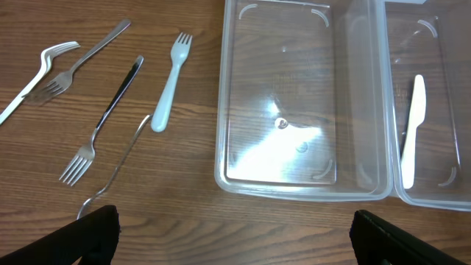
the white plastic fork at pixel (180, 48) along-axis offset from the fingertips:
309 millimetres
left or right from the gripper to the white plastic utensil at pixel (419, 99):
right
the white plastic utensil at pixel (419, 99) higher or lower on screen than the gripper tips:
higher
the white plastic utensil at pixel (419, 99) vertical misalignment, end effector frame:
42 millimetres down
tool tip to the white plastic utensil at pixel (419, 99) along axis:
283 millimetres
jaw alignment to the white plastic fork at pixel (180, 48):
85 millimetres left, 28 millimetres up
